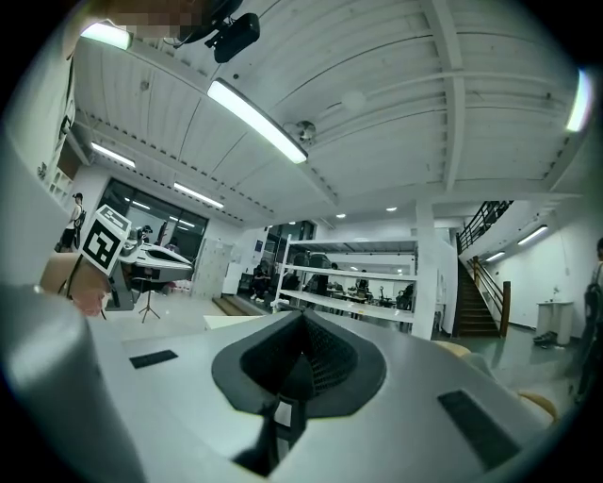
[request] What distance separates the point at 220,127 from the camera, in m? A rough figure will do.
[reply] 1.5
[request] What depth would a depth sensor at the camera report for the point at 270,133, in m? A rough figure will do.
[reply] 1.2
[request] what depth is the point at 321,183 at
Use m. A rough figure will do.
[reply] 2.3
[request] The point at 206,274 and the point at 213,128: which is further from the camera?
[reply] point at 206,274
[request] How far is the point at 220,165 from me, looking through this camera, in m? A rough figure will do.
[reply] 2.3
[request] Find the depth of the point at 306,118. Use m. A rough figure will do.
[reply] 1.3
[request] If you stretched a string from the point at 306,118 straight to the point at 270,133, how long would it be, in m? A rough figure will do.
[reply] 0.5
